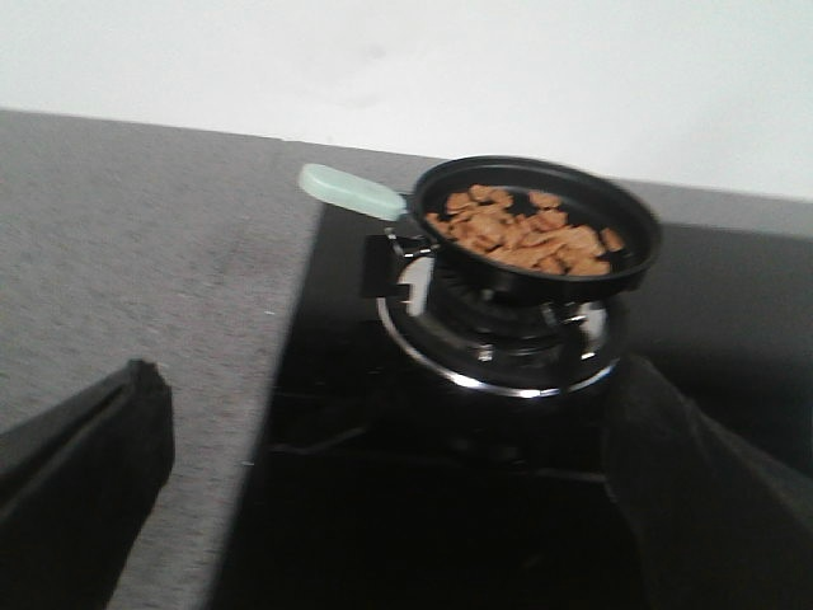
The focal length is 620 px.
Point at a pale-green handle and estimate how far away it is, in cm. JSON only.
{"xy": [352, 191], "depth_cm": 34.8}
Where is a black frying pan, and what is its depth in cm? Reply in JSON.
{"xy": [540, 229], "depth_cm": 42.1}
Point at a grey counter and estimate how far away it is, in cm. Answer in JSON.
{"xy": [128, 292], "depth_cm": 43.2}
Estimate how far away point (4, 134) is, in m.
0.605
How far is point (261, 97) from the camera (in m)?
0.645
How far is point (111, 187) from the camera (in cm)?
54.6
